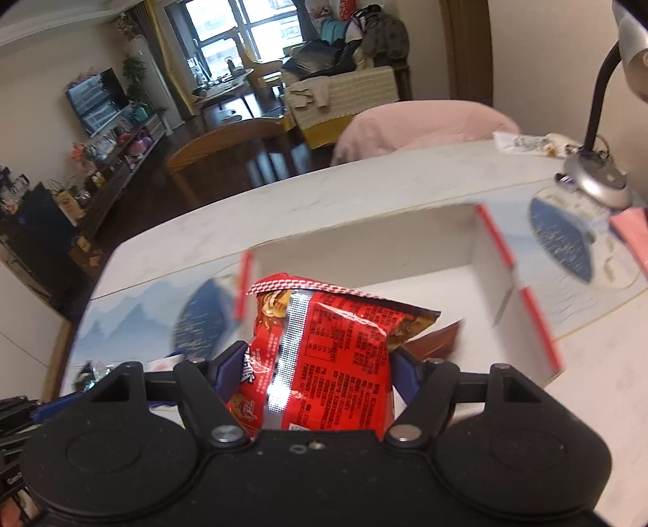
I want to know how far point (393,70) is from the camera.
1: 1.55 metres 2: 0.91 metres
1
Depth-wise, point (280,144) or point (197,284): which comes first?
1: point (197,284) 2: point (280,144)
1
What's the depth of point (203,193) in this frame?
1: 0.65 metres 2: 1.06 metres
2
